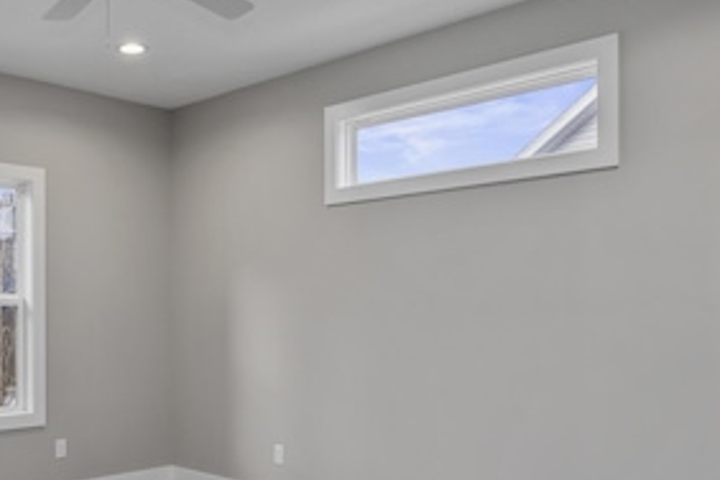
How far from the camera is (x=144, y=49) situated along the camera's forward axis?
436 cm

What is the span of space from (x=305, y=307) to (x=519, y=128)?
63.1 inches

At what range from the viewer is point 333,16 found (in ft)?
13.5

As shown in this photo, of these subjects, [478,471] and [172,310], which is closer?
[478,471]

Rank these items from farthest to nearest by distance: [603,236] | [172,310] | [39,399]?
[172,310], [39,399], [603,236]

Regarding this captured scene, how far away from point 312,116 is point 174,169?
4.33ft

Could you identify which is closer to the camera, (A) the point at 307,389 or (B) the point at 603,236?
(B) the point at 603,236

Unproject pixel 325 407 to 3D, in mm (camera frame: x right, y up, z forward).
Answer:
(-220, -1014, 4641)

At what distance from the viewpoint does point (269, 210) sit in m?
5.04

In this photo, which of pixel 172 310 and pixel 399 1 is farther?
pixel 172 310

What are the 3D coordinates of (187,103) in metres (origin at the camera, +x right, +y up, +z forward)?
(-1.25, 0.97, 5.55)

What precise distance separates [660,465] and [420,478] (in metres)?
1.21

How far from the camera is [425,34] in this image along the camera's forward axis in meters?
4.46

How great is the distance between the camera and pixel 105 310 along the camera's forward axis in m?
5.10

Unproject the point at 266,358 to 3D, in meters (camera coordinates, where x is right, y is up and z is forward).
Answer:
(-0.61, -0.77, 4.95)

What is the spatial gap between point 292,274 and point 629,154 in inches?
80.0

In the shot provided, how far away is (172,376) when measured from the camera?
5.46 m

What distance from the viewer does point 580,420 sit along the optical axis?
377 centimetres

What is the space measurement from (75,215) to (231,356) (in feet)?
4.62

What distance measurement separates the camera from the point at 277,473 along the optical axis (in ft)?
15.8

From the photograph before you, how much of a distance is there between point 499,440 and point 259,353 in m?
1.70

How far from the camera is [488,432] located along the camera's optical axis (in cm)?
402

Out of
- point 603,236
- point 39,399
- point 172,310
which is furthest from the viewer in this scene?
point 172,310
